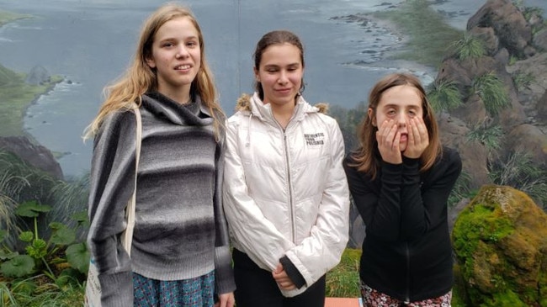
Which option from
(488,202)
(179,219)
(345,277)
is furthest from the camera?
(345,277)

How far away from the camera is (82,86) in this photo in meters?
4.78

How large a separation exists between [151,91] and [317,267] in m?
0.99

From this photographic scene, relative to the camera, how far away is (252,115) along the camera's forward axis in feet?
7.50

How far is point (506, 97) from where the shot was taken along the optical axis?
4.79 metres

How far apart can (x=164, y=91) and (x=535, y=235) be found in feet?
7.51

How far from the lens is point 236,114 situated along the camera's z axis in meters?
2.32

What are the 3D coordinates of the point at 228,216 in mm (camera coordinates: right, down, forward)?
(-189, 265, 2189)

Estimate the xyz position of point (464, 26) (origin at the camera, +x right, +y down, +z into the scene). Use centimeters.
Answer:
(173, -115, 473)

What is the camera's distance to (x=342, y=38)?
4766 mm

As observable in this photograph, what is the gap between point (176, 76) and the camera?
2.05 metres

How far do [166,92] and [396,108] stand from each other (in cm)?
94

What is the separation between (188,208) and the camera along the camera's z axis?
2.01 metres

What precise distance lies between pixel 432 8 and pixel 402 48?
0.44m

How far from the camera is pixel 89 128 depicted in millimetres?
2021

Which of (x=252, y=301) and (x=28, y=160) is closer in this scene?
(x=252, y=301)

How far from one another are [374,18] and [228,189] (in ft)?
10.3

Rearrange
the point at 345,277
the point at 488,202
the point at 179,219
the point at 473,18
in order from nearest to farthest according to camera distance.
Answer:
1. the point at 179,219
2. the point at 488,202
3. the point at 345,277
4. the point at 473,18

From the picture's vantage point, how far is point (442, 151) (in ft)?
7.14

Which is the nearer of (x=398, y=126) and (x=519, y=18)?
(x=398, y=126)

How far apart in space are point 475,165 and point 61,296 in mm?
3673

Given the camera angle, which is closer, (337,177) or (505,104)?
(337,177)

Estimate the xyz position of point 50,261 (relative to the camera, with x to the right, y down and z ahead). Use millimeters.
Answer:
(-1890, 914, 4422)
